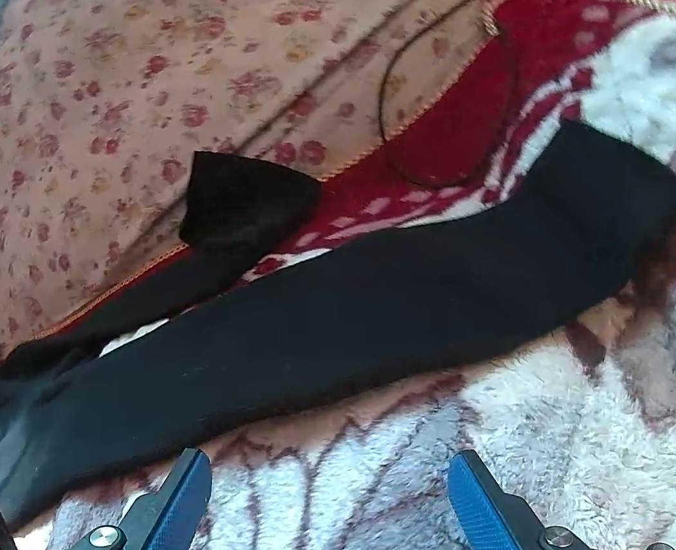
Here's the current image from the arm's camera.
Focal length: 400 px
Would you say the pink flowered quilt at (204, 45) or pixel (451, 203) is farther from the camera? Don't guess: give "null" if it isn't shown. -> pink flowered quilt at (204, 45)
